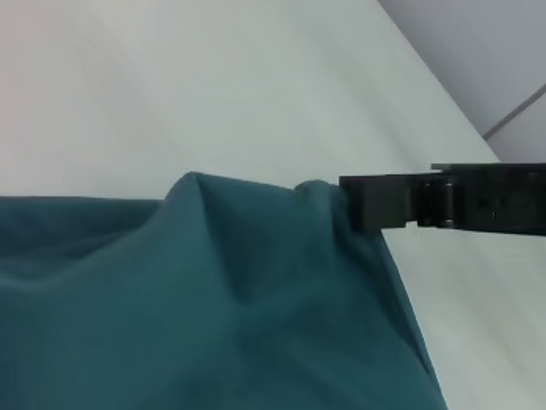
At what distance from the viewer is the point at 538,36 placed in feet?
2.696

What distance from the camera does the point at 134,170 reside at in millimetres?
361

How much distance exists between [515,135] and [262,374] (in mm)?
571

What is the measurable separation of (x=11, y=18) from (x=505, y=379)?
307 millimetres

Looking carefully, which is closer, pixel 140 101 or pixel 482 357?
pixel 140 101

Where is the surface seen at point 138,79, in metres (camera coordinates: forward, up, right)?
(0.415, 0.054, -0.058)

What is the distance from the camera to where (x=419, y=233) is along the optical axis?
55.4cm

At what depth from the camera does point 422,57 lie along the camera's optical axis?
870 mm

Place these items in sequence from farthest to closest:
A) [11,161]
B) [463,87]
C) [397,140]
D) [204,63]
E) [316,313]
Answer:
[463,87]
[397,140]
[204,63]
[316,313]
[11,161]

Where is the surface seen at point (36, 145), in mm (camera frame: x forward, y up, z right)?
(326, 20, -79)

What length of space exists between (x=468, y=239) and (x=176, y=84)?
10.03 inches

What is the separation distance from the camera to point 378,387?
354mm

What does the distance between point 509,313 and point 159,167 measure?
0.935 feet

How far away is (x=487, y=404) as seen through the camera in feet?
1.521

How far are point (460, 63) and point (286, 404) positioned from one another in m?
0.594

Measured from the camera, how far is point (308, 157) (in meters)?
0.500

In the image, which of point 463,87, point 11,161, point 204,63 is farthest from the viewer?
point 463,87

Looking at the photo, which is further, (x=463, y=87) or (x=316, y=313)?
(x=463, y=87)

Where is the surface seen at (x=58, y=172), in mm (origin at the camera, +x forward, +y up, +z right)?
(325, 11, -72)

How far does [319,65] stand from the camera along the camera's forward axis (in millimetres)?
616

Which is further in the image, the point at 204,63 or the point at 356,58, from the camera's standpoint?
the point at 356,58

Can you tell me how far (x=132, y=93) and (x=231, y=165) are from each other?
5.5 cm

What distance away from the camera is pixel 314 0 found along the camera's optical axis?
2.320ft
